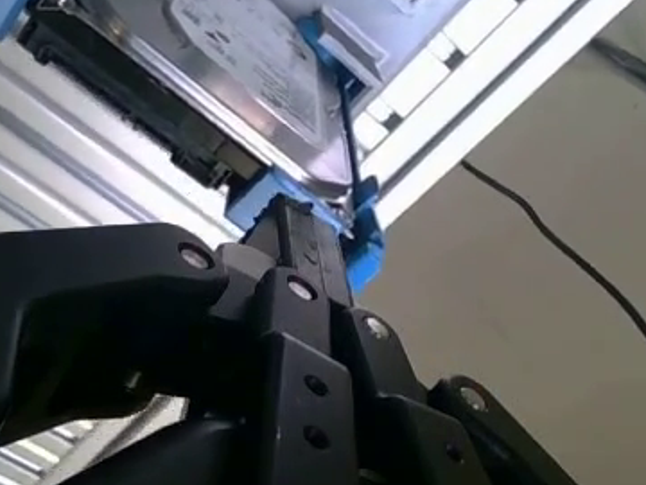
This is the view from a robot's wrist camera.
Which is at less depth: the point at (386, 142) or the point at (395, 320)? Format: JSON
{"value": "point at (386, 142)"}
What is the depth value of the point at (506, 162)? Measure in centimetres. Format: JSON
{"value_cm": 124.1}
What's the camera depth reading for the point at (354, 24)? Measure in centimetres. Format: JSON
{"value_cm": 31.0}
